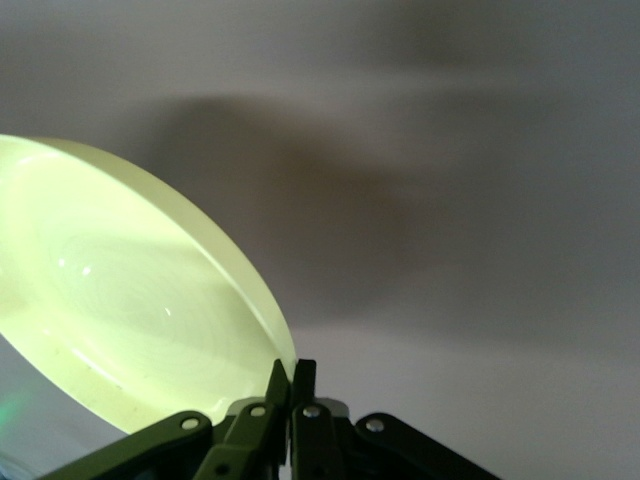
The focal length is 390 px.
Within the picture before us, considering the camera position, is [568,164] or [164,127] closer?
[568,164]

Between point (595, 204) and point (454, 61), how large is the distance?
0.363 ft

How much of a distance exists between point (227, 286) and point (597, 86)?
0.637 feet

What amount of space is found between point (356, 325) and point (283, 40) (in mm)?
207

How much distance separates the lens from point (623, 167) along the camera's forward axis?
198mm

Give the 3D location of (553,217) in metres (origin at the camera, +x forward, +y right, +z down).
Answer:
(0.221, 0.133, -0.014)

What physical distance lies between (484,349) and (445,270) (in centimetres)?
7.7

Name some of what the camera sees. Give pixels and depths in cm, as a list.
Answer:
- yellow plate (130, 309): 18.7 cm

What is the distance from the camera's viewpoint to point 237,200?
0.892 feet

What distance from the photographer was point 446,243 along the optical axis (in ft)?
0.811

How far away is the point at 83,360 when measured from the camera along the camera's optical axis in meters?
0.222

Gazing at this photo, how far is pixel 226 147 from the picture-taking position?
9.89 inches

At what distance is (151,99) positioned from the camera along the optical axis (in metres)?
0.246

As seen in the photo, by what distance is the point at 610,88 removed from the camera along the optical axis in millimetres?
182

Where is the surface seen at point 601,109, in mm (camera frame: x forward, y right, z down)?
(187, 136, -65)

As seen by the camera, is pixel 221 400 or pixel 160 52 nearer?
pixel 221 400

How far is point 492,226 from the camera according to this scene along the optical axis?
23.3cm
